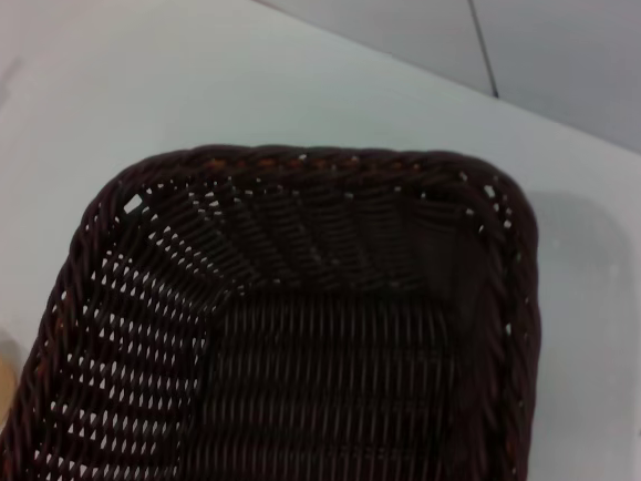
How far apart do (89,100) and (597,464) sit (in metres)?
0.459

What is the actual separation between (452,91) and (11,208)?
1.157 feet

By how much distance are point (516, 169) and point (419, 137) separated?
6.7 cm

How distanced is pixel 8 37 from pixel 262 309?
0.387 meters

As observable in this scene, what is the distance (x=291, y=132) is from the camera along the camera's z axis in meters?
0.480

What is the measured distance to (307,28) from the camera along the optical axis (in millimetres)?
510

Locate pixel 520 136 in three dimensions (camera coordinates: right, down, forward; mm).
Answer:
(133, -69, 445)

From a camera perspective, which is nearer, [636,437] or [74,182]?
[636,437]

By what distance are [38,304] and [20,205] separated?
93mm

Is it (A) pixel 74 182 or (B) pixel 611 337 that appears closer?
(B) pixel 611 337

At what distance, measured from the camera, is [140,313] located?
0.402 metres

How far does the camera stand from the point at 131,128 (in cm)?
53.0

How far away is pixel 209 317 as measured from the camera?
17.99 inches

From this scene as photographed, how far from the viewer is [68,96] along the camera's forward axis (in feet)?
1.871

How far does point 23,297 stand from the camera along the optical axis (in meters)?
0.500

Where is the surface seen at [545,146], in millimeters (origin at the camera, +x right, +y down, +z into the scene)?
(147, -61, 439)

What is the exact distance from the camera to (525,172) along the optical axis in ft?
1.437

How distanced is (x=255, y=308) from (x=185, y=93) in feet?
0.600

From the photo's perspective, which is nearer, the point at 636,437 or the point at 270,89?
the point at 636,437

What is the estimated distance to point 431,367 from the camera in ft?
1.323

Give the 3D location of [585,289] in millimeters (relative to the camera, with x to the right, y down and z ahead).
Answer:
(159, 30, 404)
